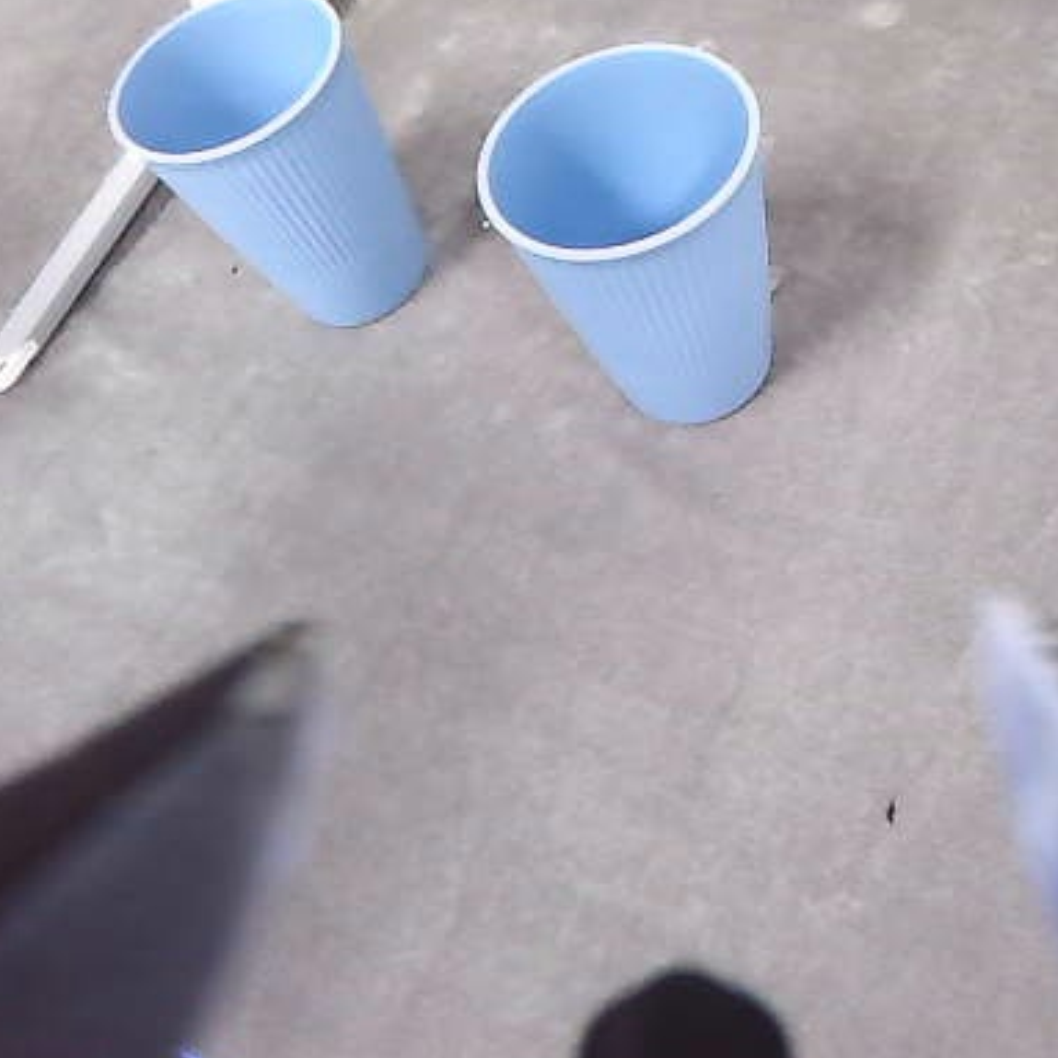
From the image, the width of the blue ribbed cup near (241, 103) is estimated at 0.072 m.
